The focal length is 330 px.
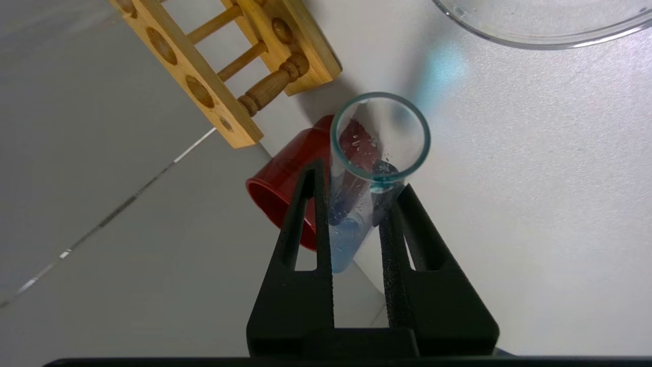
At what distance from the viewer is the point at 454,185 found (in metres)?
0.245

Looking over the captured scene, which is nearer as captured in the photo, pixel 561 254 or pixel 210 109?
pixel 210 109

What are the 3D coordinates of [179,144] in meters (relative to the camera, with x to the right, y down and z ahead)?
(-0.168, -0.043, 0.384)

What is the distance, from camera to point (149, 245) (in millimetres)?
373

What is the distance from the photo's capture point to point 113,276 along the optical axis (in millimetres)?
355

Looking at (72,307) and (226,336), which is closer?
(72,307)

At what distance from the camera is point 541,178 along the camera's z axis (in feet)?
0.625

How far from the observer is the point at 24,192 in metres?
0.309

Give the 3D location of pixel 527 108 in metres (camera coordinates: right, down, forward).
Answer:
(0.105, -0.037, 0.166)

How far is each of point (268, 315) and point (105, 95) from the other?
0.363 meters

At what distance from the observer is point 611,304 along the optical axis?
0.746ft

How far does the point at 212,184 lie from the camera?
40.8 centimetres

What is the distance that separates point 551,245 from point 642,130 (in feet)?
0.363

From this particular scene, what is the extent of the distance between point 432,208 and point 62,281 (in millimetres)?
371

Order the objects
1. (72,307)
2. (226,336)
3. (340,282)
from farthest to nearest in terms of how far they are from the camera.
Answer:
(340,282) → (226,336) → (72,307)

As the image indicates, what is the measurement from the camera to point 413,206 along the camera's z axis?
0.341ft

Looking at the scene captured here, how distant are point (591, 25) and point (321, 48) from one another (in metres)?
0.146

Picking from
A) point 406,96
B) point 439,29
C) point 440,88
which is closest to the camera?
point 439,29

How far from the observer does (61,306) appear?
33.2 centimetres

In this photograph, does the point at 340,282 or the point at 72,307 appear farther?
the point at 340,282

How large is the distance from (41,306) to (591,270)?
0.475m

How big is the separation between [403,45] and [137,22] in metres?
0.148

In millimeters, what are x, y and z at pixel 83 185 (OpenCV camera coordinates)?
(-246, 4, 335)
